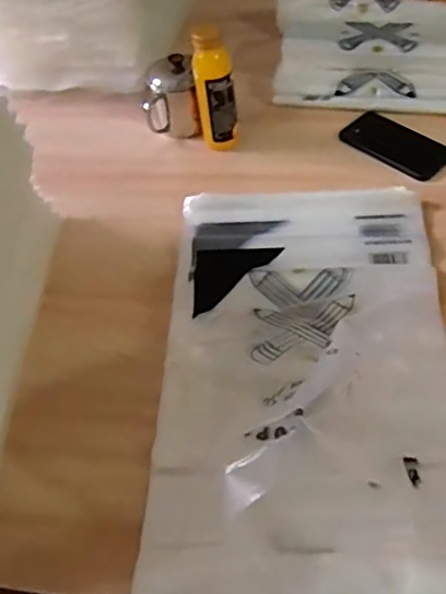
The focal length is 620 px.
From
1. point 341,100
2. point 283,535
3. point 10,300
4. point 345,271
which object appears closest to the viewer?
point 283,535

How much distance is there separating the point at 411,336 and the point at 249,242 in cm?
22.8

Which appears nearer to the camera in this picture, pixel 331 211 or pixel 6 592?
pixel 6 592

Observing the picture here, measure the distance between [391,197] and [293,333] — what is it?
0.239 metres

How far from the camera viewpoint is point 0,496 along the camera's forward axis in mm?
576

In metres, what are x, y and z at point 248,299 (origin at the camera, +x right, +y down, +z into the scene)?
(0.028, 0.001, 0.683)

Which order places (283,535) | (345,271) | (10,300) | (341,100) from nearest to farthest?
1. (283,535)
2. (10,300)
3. (345,271)
4. (341,100)

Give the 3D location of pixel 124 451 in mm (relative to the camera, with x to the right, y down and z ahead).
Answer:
(-91, 141, 601)

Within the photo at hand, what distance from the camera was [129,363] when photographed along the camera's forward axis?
2.129 feet

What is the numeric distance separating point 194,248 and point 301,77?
0.335 metres

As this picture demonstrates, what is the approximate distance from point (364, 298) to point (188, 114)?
15.46 inches

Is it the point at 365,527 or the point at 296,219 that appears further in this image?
the point at 296,219

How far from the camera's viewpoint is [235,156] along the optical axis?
2.739 ft

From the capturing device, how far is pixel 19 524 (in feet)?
1.857

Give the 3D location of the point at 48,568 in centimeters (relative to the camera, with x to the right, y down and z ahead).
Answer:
(-14.3, 22.1, 54.9)

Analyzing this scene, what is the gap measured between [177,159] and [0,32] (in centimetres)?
33.2

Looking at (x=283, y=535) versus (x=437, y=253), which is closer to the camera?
(x=283, y=535)

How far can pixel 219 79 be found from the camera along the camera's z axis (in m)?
0.771

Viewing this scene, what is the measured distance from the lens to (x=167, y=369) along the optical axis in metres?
0.642

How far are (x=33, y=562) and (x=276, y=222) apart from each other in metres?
0.422

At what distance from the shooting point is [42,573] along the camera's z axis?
54.7 centimetres

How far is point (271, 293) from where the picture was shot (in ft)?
2.239

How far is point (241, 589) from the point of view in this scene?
525 mm
